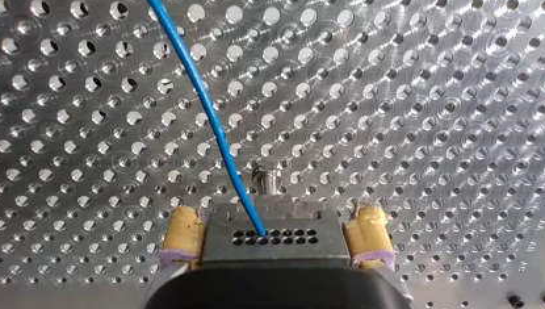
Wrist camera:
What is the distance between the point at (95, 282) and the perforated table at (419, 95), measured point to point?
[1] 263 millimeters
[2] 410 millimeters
[1] 263 millimeters
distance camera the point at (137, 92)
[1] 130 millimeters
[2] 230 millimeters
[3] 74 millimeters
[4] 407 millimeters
[2] 230 millimeters
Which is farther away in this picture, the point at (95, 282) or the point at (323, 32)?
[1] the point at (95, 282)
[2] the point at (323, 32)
[1] the point at (95, 282)
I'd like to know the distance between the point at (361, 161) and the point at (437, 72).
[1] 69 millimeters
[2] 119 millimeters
[1] 69 millimeters
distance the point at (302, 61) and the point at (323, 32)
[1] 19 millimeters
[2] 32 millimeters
[1] 19 millimeters
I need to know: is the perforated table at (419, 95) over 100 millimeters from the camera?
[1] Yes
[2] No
[1] Yes
